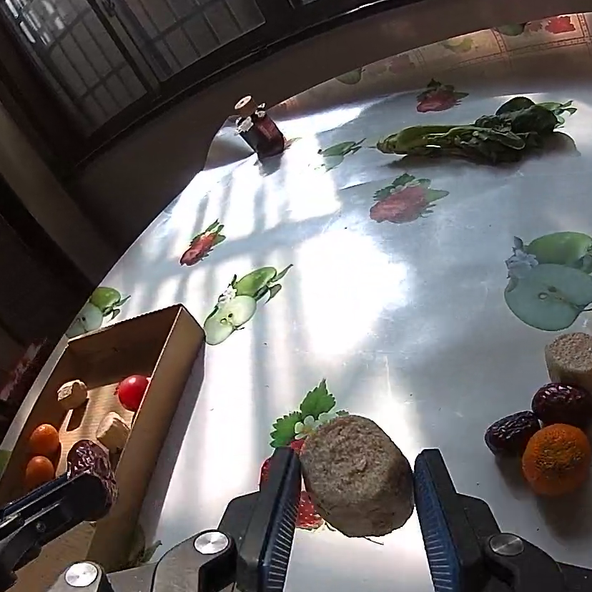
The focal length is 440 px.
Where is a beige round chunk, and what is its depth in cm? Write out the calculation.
Location: (357, 476)
Opposite edges: (312, 500), (402, 455)
Size in the image = sqrt((402 - 312)**2 + (500 - 455)**2) = 101 px
True size ~ 2.7 cm
Distance from the camera = focal length * true size / size in the image = 440 * 2.7 / 101 = 11.8 cm
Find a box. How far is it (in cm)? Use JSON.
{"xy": [123, 350], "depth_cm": 41.0}
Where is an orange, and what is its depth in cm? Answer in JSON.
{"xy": [556, 457], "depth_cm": 16.4}
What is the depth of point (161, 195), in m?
1.73
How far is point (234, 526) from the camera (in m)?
0.09
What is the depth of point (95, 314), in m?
0.50
